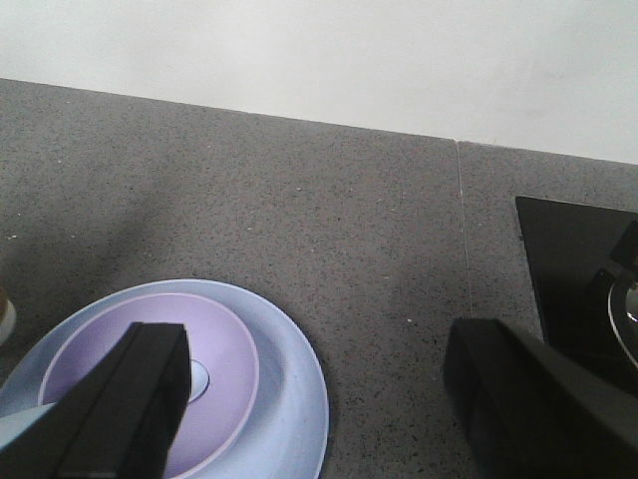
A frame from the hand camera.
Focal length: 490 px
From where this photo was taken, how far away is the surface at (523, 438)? ~75 mm.
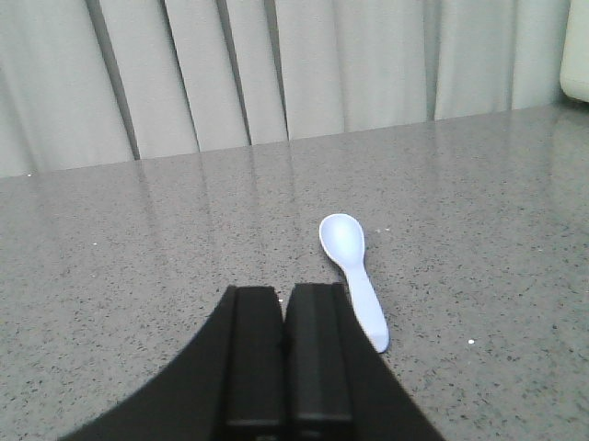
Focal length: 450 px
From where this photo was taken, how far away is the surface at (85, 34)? ~647 mm.
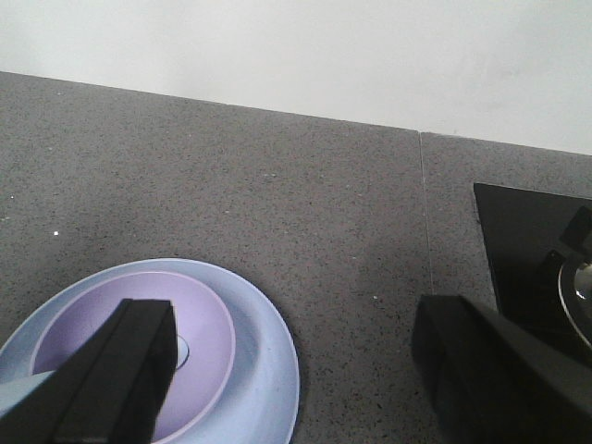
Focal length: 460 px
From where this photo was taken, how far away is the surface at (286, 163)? ~559 mm.
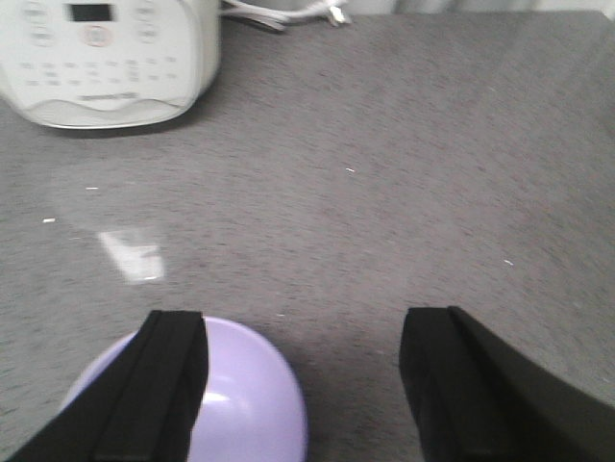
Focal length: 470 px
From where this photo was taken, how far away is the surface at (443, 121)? ~514 mm.
